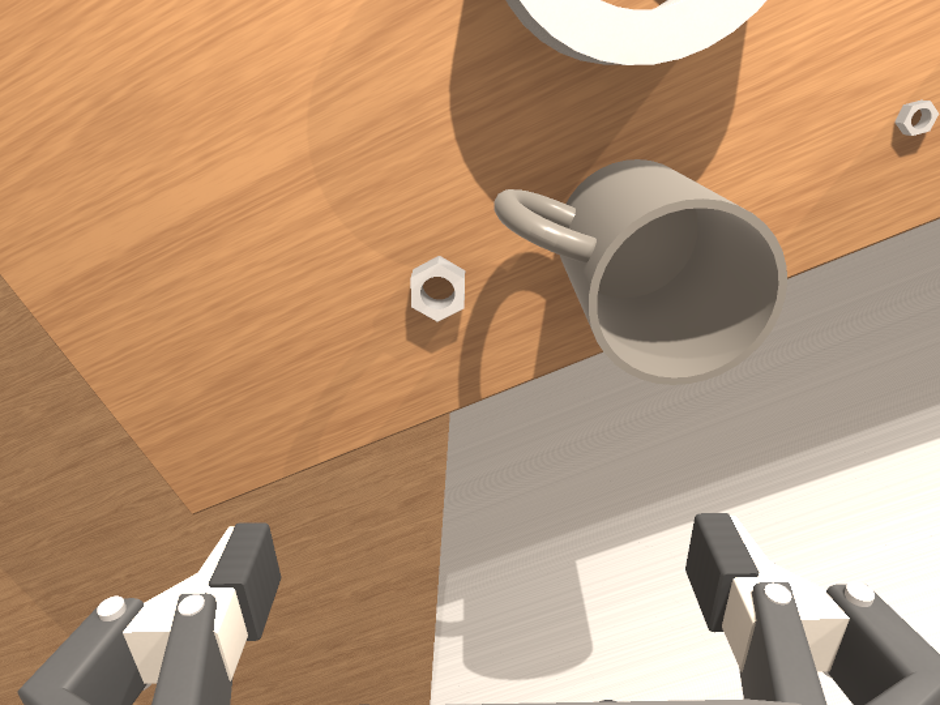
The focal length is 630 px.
What distance is the nut at column 924, row 120 from the robot's fingertips? 28.1 cm away.
Does the direction the gripper faces take it within 4 cm of the nut at column 434, row 304? Yes
lateral/vertical alignment correction for the spot at pixel column 366, row 78 Go 4.8 cm left and 8.2 cm up.
how far left right up down to get on the spot at pixel column 242, row 176 Move 10.8 cm left and 4.0 cm up.
What's the planar correction from the current tool axis to the spot at pixel column 290, row 250? 9.0 cm left and 0.5 cm up, then it's aligned.
Tell me the along-axis distance from the gripper's tips to the mug. Approx. 18.5 cm.
